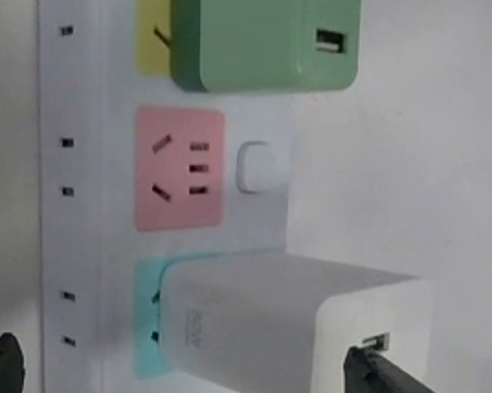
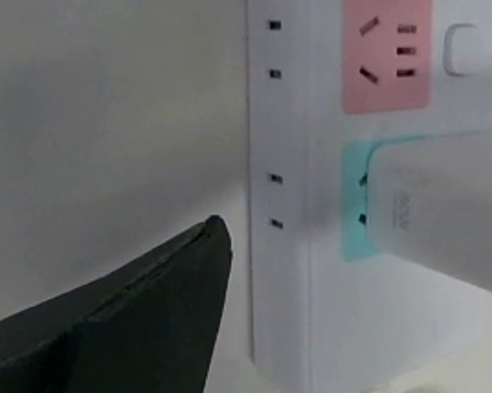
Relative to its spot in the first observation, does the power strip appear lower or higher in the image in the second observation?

higher

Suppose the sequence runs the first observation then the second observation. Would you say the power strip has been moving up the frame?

yes

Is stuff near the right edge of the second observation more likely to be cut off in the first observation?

no

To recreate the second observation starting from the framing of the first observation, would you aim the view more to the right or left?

left

